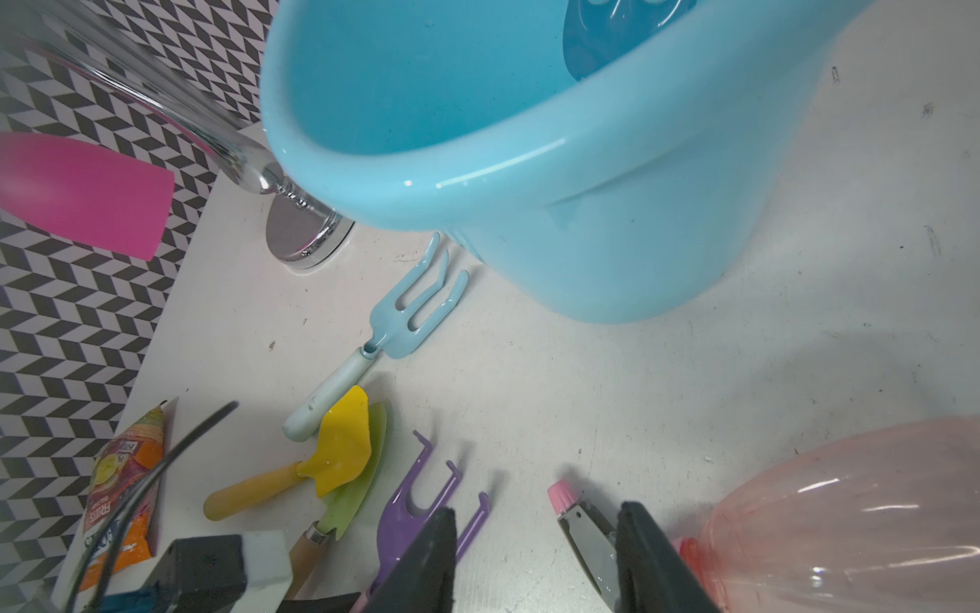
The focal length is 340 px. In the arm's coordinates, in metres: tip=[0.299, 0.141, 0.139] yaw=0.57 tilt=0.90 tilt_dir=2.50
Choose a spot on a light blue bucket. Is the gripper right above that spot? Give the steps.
Light blue bucket: at (532, 139)
Spot straight below the gripper: (611, 485)
Error right in the image ≈ 0.022 m (measured parallel to the ground, though from here the point appears left of the landing spot)
Error up in the image ≈ 0.068 m
Image right, in the arm's axes = (cos(yaw), sin(yaw)) = (cos(0.57), sin(0.57)) = (0.842, 0.540)
Image up, in the arm's axes = (-sin(yaw), cos(yaw)) = (-0.540, 0.842)
Move = error right × image right + error up × image up = 0.022 × (0.842, 0.540) + 0.068 × (-0.540, 0.842) = (-0.018, 0.069) m
New position = tip + move = (0.299, 0.141) + (-0.018, 0.069) = (0.281, 0.210) m
Distance to move = √((-0.018)² + 0.069²) = 0.071 m
Lined up (within 0.02 m)? 0.071 ≥ 0.02, so no
